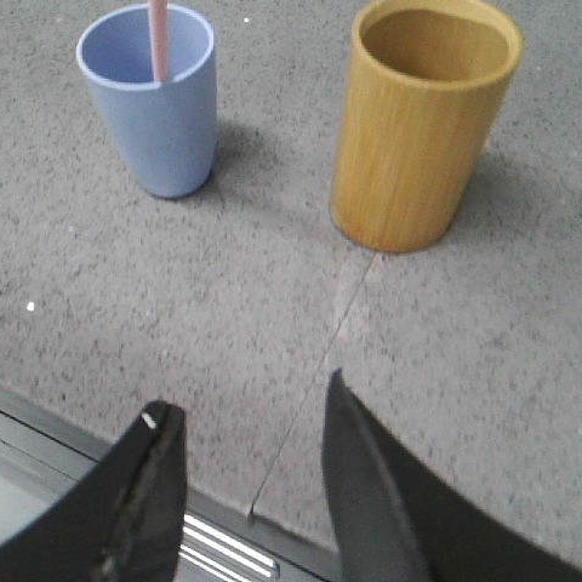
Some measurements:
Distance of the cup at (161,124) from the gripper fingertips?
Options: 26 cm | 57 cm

26 cm

